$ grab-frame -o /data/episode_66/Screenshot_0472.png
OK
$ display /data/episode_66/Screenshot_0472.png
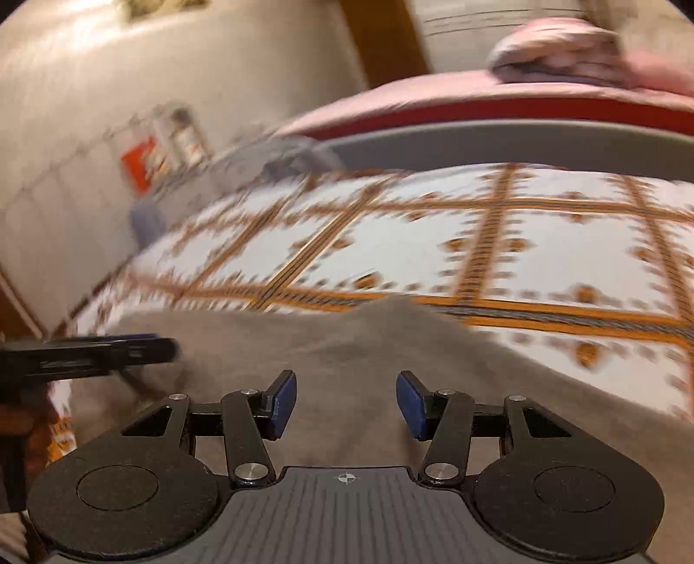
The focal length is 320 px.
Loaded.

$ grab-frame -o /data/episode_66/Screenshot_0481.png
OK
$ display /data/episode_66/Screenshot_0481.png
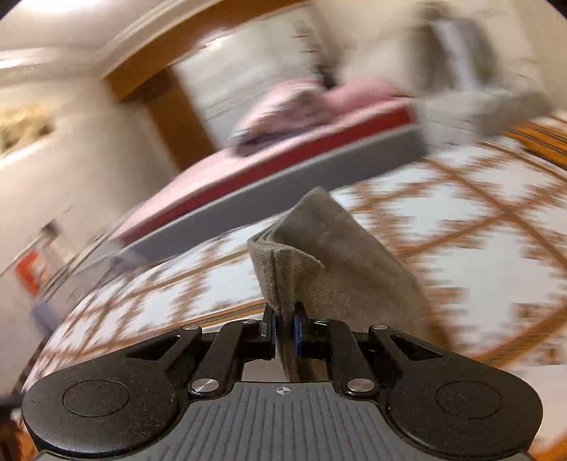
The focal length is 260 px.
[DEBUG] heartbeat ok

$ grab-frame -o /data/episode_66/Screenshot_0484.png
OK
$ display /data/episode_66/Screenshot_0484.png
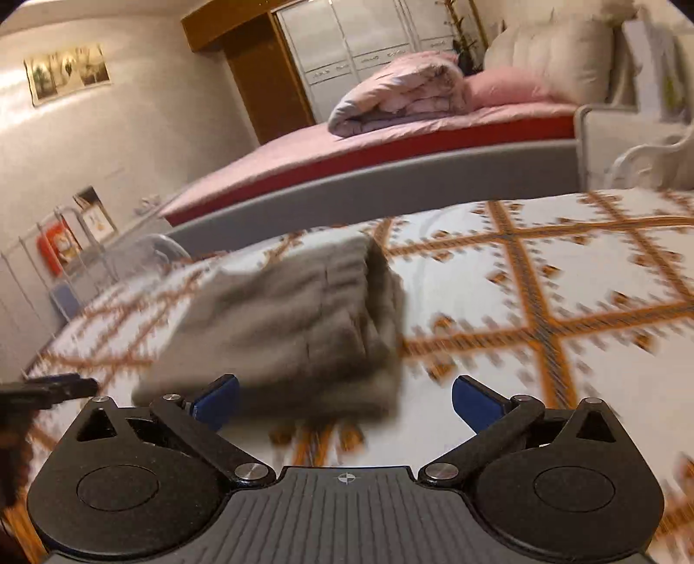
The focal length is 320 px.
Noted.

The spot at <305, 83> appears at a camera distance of 3.097 m.
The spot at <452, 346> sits 0.233 m from the camera.
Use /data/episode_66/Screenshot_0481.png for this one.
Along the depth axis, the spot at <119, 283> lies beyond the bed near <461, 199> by 0.345 m.
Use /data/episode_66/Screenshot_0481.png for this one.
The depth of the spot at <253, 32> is 2.742 m.
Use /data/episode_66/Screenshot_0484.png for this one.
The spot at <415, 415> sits 0.197 m from the camera.
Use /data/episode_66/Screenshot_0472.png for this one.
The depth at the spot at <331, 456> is 0.145 m.
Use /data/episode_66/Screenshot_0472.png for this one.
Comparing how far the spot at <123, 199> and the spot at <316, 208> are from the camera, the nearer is the spot at <316, 208>.
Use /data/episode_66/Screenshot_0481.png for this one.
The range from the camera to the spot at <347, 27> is 2.077 m.
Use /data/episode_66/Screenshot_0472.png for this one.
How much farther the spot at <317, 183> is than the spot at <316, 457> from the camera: 0.381 m.
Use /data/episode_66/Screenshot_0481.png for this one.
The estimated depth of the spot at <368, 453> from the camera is 0.035 m.
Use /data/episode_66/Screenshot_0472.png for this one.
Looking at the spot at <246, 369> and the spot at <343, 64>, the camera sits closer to the spot at <246, 369>.
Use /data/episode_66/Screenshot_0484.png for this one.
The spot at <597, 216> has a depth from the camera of 0.300 m.
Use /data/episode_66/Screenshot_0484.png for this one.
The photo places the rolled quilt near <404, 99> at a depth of 0.961 m.
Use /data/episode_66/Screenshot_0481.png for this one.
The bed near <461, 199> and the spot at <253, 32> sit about 3.792 m from each other.
